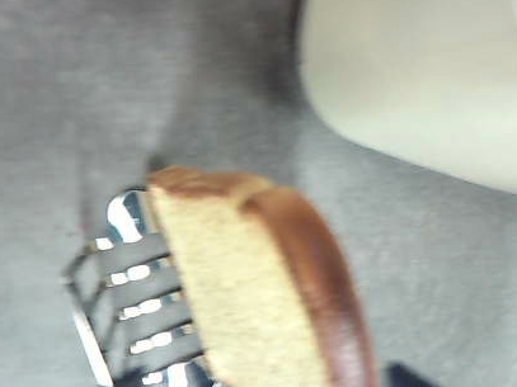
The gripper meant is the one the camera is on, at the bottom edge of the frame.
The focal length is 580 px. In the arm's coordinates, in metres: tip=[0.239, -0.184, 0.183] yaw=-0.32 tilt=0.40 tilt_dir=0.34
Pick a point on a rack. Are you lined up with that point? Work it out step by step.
Rack: pixel (125, 305)
Going straight down, the gripper lands at: (161, 281)
Gap right in the image: about -0.018 m
Gap up in the image: about -0.011 m
Image right, in the arm's axes = (cos(yaw), sin(yaw)) = (cos(-0.32), sin(-0.32)) = (0.949, -0.315)
Image up, in the arm's axes = (-sin(yaw), cos(yaw)) = (0.315, 0.949)
Move = gap right * image right + gap up * image up = -0.018 * (0.949, -0.315) + (-0.011) * (0.315, 0.949) = (-0.021, -0.005) m
Target = tip + move = (0.239, -0.184) + (-0.021, -0.005) = (0.218, -0.189) m
Length of the move = sqrt((-0.021)^2 + (-0.005)^2) = 0.022 m
Lined up (within 0.02 m)? 0.022 >= 0.02, so no
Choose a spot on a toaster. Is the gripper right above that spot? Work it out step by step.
Toaster: pixel (423, 75)
Going straight down, the gripper lands at: (161, 281)
Gap right in the image: about 0.073 m
Gap up in the image: about 0.082 m
Image right, in the arm's axes = (cos(yaw), sin(yaw)) = (cos(-0.32), sin(-0.32)) = (0.949, -0.315)
Image up, in the arm's axes = (-sin(yaw), cos(yaw)) = (0.315, 0.949)
Move = gap right * image right + gap up * image up = 0.073 * (0.949, -0.315) + 0.082 * (0.315, 0.949) = (0.095, 0.055) m
Target = tip + move = (0.239, -0.184) + (0.095, 0.055) = (0.334, -0.129) m
Length of the move = sqrt(0.095^2 + 0.055^2) = 0.110 m
Lined up (within 0.02 m)? 0.110 >= 0.02, so no
